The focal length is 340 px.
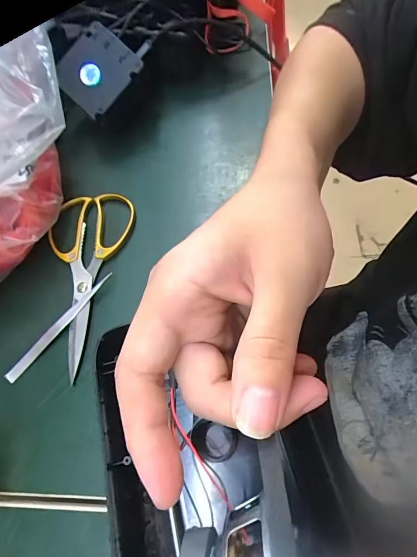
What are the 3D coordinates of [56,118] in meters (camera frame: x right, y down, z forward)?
(-0.109, -0.114, 0.246)

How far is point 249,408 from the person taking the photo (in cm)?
10.9

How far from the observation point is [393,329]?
322 millimetres

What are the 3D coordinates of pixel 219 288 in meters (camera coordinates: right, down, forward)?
(0.004, 0.004, 0.127)

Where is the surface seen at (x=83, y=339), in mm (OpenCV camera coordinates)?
(-105, 51, 289)

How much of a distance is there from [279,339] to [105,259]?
0.242 meters

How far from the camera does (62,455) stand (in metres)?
0.257

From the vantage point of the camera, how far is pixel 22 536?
9.27 inches

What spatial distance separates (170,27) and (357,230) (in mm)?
960

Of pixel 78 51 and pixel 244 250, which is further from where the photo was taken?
pixel 78 51

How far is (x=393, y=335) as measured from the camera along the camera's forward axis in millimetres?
322

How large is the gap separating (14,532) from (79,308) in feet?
0.533

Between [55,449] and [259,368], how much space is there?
0.222 m

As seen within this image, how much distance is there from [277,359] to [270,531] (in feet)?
0.153

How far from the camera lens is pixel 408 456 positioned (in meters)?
0.308

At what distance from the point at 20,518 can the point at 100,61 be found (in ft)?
1.332

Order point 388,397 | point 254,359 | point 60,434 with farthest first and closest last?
point 388,397 > point 60,434 > point 254,359

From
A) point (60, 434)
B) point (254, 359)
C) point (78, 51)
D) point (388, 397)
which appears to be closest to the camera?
point (254, 359)

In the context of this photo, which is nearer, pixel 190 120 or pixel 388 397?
pixel 388 397

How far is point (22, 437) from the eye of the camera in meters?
0.266

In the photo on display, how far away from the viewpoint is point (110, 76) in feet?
1.165

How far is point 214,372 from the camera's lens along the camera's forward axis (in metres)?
0.129

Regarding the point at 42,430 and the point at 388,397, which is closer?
the point at 42,430
